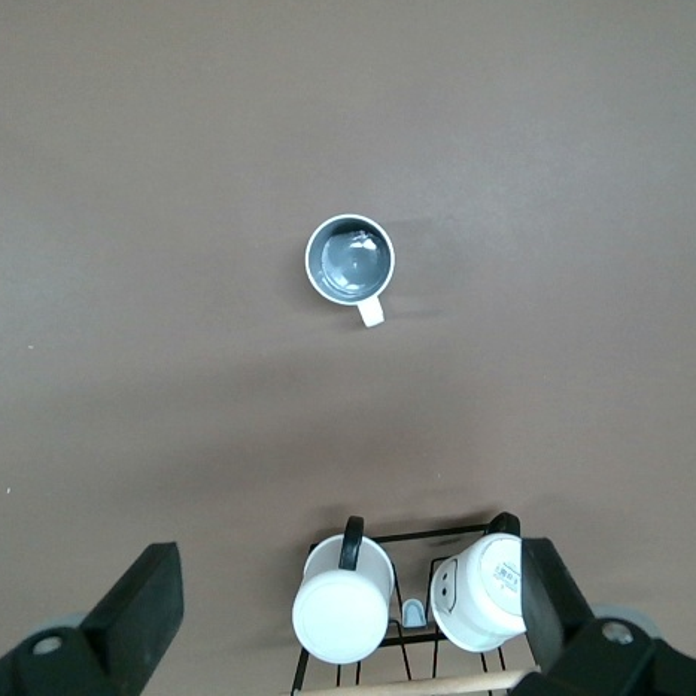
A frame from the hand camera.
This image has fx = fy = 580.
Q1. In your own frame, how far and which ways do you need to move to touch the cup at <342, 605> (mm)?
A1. left by 30 / down by 222 / forward by 336

